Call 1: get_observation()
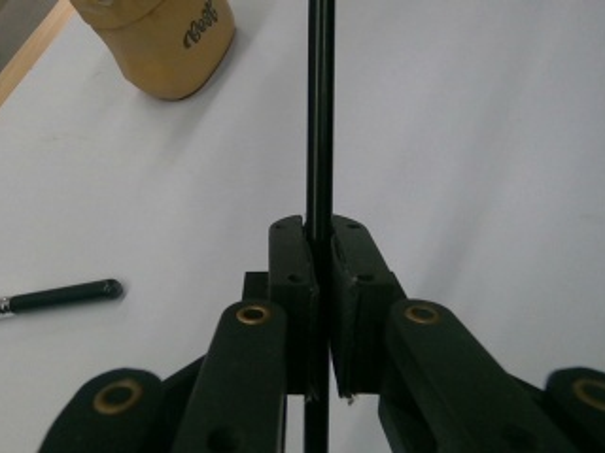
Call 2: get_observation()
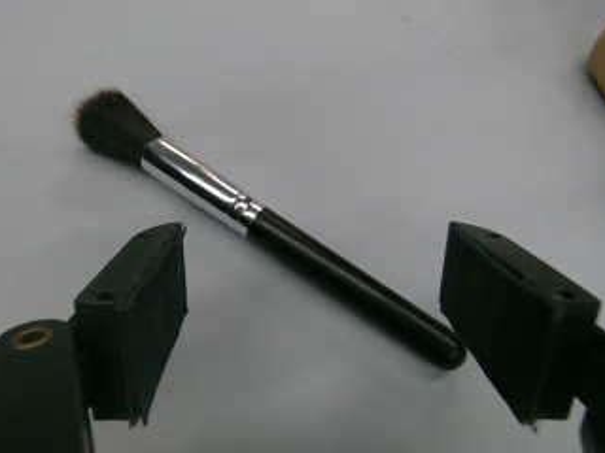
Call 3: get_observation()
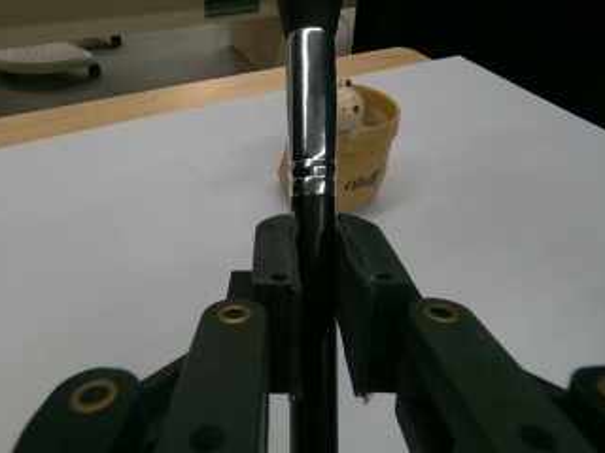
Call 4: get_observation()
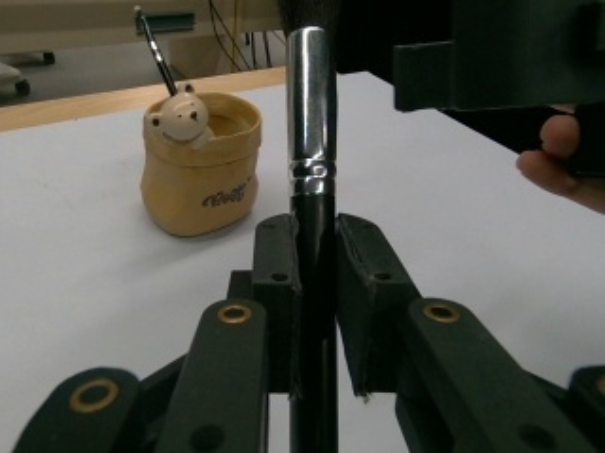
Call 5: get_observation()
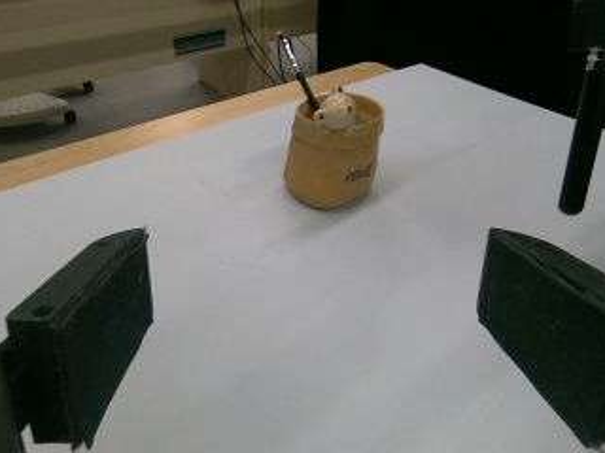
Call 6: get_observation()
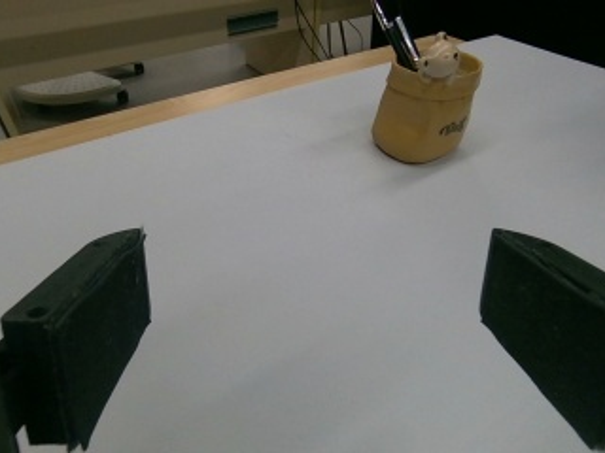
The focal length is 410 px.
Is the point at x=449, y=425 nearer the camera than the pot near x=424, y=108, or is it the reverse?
The point at x=449, y=425, by the look of it.

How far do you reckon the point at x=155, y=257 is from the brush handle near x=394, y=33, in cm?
Close to 27.0 cm.

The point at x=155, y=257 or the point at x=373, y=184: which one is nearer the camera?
The point at x=155, y=257, it seems.

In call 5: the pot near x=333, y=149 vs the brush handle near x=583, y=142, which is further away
The pot is the farther one.

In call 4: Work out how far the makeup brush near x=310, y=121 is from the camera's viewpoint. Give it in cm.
Around 9.1 cm.

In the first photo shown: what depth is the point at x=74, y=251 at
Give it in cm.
It's roughly 24.6 cm from the lens.

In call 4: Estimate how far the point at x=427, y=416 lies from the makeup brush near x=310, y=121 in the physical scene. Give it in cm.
Estimated: 6.2 cm.

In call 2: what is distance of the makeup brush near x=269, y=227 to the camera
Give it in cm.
Roughly 13.2 cm.

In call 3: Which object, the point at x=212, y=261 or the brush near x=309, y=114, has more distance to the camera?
That's the point at x=212, y=261.

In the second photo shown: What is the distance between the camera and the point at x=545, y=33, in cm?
I'd say 20.4 cm.

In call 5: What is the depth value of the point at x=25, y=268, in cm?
I'd estimate 29.3 cm.

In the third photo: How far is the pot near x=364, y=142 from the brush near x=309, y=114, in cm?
Best guess: 19.8 cm.

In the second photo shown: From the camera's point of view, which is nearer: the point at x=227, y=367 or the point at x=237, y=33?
That would be the point at x=227, y=367.

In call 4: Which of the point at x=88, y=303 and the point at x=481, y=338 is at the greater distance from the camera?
The point at x=88, y=303 is farther.

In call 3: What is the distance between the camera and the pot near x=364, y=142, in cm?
Roughly 28.3 cm.

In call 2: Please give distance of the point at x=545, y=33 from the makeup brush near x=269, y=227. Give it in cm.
Straight line: 17.3 cm.

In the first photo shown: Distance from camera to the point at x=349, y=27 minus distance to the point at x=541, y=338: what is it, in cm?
Around 9.5 cm, I think.

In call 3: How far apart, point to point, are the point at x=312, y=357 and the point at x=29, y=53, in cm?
It's about 196.3 cm.

